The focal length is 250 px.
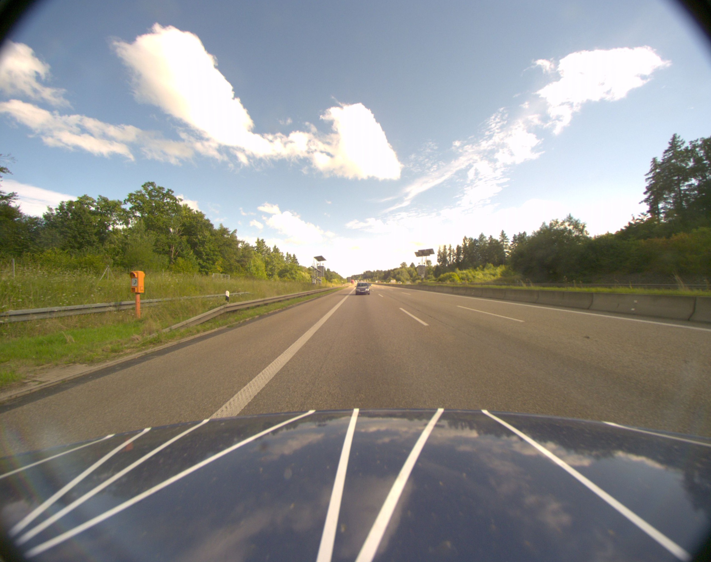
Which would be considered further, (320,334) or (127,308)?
(127,308)

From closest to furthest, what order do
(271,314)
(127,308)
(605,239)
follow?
(127,308), (271,314), (605,239)

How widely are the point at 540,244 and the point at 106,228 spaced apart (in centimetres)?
9788

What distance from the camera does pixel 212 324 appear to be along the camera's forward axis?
960 centimetres

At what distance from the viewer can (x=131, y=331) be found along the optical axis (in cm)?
807

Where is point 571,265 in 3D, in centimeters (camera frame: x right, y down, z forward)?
(3420, -286, 3983)

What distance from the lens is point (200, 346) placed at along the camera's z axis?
722cm

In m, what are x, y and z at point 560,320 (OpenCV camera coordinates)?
(7.82, 1.40, 9.57)

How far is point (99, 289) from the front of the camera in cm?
1203

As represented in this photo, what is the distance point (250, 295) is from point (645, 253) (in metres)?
46.8

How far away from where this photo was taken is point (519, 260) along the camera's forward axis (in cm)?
4808

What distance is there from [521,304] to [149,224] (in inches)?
2461

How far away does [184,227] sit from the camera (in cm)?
6362

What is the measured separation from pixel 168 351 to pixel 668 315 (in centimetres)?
1588

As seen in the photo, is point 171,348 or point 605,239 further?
point 605,239

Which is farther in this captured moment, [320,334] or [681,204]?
[681,204]

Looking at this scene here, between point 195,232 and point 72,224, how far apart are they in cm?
3379

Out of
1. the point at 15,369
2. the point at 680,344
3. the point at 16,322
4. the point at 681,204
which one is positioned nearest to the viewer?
the point at 15,369

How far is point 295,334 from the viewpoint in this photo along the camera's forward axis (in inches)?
326

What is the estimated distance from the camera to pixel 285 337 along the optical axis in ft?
26.0

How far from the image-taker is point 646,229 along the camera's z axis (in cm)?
4893

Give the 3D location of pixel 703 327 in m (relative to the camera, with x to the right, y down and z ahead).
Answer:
(10.57, 1.34, 7.61)

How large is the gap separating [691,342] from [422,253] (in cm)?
4006
